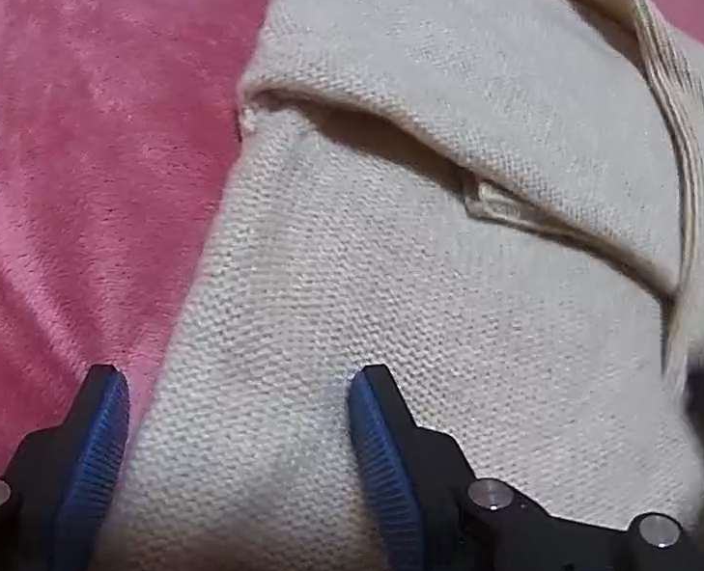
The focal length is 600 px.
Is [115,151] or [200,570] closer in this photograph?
[200,570]

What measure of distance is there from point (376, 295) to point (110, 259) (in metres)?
0.057

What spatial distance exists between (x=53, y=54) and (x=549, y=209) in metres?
0.144

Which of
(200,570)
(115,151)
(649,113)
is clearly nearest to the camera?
(200,570)

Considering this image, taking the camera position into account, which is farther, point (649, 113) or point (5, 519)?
point (649, 113)

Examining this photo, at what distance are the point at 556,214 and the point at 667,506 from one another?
81 millimetres

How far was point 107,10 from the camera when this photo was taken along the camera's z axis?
0.528 ft

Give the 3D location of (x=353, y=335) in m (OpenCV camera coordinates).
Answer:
(0.001, 0.010, 0.122)

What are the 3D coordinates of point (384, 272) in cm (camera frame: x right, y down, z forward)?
(0.7, -0.3, 13.2)

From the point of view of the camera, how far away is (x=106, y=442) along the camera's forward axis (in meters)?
0.091

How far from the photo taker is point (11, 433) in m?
0.093

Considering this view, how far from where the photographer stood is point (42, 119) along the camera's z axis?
0.131 m

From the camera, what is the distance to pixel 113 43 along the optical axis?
15.3cm

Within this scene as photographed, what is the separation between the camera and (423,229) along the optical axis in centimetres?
14.1

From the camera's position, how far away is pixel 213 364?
10.9cm

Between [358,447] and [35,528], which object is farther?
[358,447]

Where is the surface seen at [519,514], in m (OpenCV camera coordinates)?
(0.025, 0.033, 0.079)

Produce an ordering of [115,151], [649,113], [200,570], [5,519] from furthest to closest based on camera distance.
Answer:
[649,113]
[115,151]
[200,570]
[5,519]

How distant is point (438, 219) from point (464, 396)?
4.5cm

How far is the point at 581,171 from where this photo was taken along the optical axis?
155mm

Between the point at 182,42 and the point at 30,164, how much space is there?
0.211ft

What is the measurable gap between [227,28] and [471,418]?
0.135 m

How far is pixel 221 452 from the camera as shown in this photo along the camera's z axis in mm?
101
